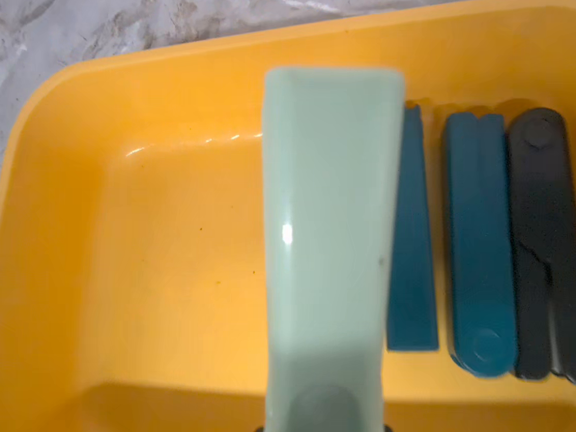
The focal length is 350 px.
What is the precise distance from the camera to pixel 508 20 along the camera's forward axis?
0.173 metres

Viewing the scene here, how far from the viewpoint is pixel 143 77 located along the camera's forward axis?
0.237 metres

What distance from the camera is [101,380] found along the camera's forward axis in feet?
0.821

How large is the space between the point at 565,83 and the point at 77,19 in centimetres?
40.8

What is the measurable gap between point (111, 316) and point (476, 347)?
24.5 cm

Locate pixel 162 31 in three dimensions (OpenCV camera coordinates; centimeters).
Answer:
(-10.8, -14.9, 33.4)

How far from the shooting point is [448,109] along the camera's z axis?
22.1cm

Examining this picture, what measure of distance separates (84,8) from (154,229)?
0.235m

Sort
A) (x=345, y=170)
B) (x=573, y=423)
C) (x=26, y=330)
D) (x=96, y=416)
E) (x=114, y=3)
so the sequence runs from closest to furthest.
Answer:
(x=345, y=170) → (x=573, y=423) → (x=26, y=330) → (x=96, y=416) → (x=114, y=3)

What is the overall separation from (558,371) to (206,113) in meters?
0.260

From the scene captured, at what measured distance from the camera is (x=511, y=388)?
181 millimetres

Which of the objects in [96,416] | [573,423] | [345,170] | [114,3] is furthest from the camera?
[114,3]

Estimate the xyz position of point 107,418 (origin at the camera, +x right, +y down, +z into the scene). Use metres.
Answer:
(-0.122, 0.129, 0.240)

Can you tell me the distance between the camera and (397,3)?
0.893 ft

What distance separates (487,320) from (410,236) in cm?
5.8

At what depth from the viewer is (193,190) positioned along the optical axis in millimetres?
271

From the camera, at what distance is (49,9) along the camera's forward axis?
38.3 centimetres

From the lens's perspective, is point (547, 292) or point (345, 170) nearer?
point (345, 170)

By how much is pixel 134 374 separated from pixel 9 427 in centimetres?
6.7

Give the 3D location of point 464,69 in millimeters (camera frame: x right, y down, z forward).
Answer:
(104, -79, 200)

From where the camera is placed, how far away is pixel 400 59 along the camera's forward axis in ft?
0.663

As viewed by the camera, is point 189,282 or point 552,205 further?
point 189,282

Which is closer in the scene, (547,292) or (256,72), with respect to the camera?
(547,292)
